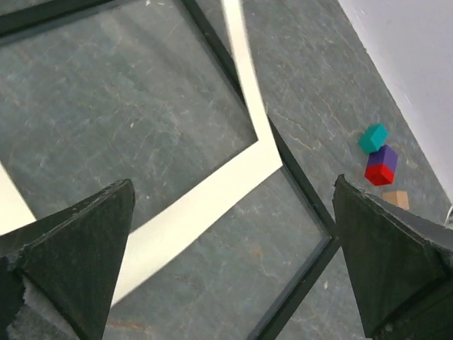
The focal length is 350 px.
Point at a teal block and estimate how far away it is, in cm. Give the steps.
Pixel: (373, 139)
Edges: (362, 149), (384, 128)
Apparent size = √((384 - 362)² + (149 - 128)²) = 30 px
True size ≈ 5.3 cm
Distance = focal length × true size / apparent size = 350 × 5.3 / 30 = 61.8 cm
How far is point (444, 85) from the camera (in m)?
0.63
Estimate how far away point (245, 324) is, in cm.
40.0
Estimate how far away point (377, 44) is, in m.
0.66
